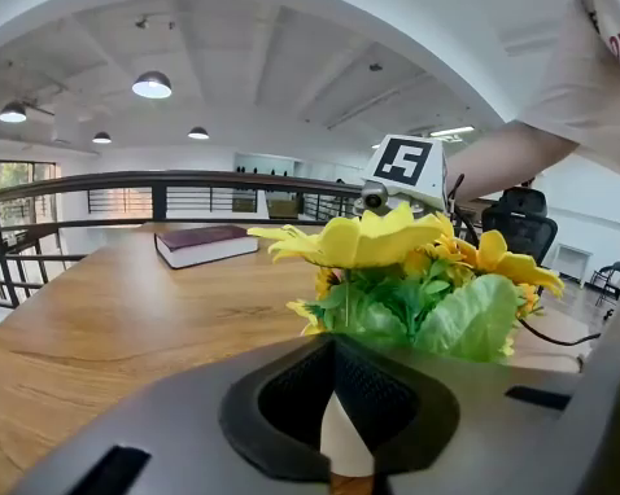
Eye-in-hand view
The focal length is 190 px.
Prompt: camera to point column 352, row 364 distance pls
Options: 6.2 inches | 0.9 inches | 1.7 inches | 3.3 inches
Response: 3.3 inches

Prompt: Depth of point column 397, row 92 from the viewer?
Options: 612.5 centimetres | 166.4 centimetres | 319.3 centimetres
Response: 319.3 centimetres

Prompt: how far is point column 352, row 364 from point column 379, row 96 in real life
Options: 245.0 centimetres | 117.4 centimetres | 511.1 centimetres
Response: 511.1 centimetres

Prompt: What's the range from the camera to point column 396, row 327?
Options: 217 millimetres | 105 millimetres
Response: 105 millimetres

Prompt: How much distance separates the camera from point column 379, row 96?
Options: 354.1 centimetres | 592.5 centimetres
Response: 354.1 centimetres

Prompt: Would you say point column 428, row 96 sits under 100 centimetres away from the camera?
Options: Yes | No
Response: No

